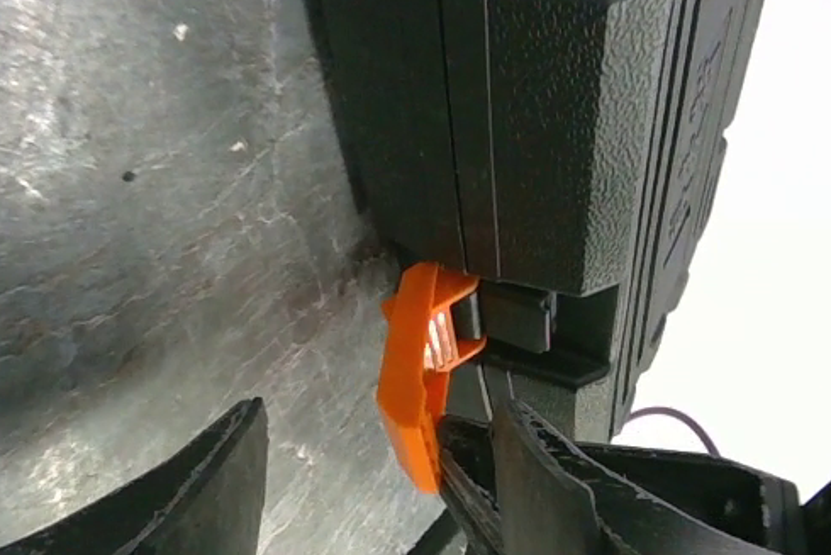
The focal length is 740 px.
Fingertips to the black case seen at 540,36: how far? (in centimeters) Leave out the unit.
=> 7.6
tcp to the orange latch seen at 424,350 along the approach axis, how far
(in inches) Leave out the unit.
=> 0.9
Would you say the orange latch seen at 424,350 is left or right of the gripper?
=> right
